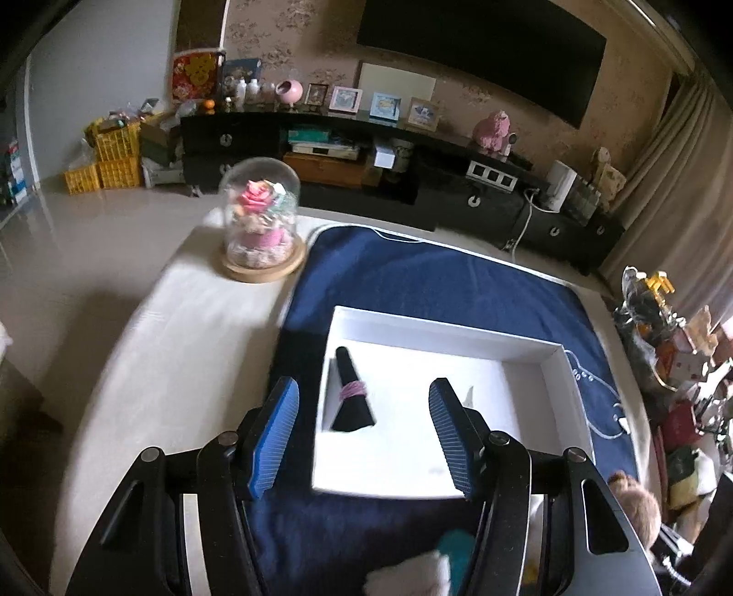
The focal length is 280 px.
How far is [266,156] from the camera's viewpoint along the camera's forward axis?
1.02 metres

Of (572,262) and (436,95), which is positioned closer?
(436,95)

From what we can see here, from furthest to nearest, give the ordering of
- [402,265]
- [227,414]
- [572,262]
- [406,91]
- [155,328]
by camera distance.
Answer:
[572,262] → [406,91] → [402,265] → [155,328] → [227,414]

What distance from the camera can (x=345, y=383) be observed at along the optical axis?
0.825 feet

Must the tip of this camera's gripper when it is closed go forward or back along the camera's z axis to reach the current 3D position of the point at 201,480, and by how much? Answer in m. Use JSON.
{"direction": "back", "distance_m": 0.076}

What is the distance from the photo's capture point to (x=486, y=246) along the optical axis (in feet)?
4.10

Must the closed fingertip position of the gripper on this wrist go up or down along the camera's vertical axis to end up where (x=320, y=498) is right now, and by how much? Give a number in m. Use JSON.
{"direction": "down", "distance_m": 0.119}

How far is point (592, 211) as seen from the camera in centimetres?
105.7

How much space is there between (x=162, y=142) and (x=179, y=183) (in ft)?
0.94

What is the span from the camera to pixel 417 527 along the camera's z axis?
19.0 cm

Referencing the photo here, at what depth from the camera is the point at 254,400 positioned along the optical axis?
0.25m

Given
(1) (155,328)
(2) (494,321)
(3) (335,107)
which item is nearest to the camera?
(1) (155,328)

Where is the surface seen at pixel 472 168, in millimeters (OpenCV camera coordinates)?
(466, -610, 1020)

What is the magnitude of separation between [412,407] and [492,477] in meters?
0.21

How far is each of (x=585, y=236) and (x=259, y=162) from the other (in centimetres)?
162.8

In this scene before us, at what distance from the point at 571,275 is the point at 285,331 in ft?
5.32

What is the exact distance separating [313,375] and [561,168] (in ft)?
4.63

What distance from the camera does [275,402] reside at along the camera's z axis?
0.10 meters

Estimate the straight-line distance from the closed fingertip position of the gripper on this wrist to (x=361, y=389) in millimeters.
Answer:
122

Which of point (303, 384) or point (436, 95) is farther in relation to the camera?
point (436, 95)

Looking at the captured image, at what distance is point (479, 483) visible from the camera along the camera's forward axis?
0.06 meters

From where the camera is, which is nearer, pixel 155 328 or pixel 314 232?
pixel 155 328

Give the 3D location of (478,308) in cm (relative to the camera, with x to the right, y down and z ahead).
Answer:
(17.2, -0.7, 39.2)

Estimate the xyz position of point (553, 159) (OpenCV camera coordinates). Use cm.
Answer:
(115.0, -92.2, 122.2)

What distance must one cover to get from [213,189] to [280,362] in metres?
1.24

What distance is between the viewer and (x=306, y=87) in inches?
36.44

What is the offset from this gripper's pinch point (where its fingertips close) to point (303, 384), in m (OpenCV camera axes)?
(-0.057, 0.034, 0.133)
